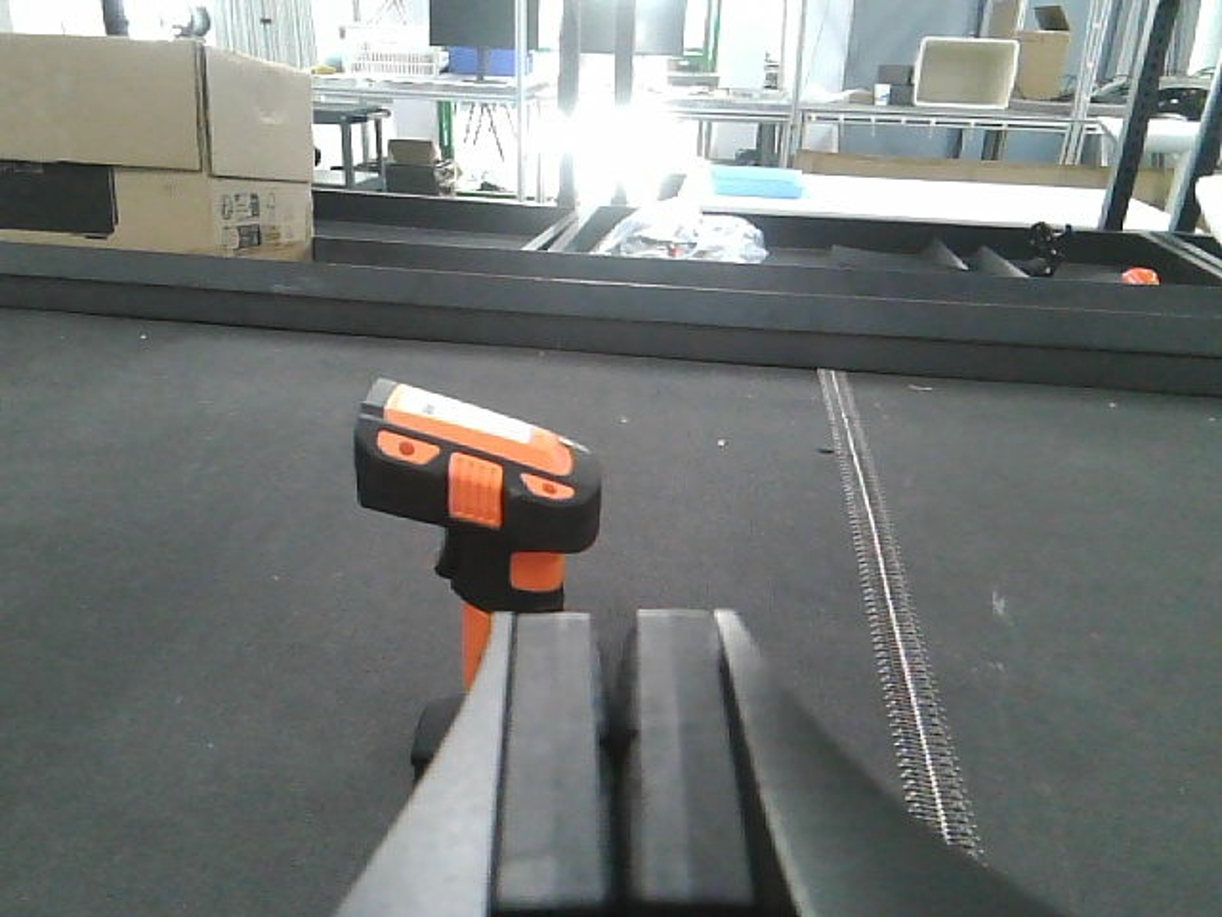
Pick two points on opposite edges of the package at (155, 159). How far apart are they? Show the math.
Real size: about 21.8 cm
Edge pixels: (152, 248), (159, 42)
Apparent size = sqrt((159 - 152)^2 + (248 - 42)^2) = 206 px
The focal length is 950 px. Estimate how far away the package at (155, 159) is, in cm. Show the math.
Depth = focal length * real size / apparent size = 950 * 21.8 / 206 = 100.5 cm
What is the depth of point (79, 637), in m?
0.541
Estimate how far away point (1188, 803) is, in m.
0.448
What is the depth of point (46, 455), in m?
0.755
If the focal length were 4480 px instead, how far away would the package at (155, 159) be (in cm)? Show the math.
Depth = focal length * real size / apparent size = 4480 * 21.8 / 206 = 474.1 cm
